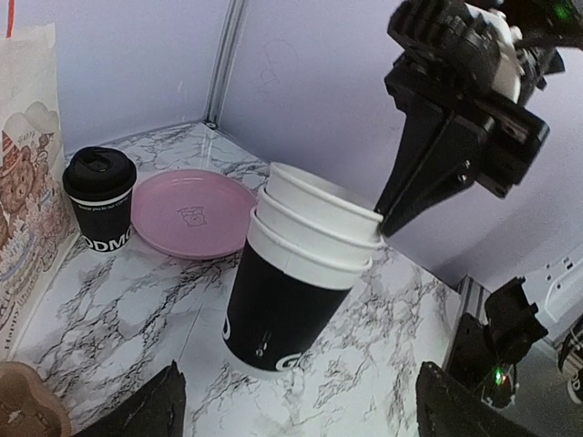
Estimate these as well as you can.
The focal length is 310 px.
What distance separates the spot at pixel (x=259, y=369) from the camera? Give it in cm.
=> 19.3cm
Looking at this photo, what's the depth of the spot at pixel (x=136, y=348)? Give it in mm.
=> 274mm
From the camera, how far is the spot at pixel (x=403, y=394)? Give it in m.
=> 0.320m
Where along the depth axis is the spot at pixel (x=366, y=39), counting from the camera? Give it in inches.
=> 19.4in
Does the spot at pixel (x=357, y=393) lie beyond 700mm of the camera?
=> No
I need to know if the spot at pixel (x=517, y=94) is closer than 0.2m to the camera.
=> Yes
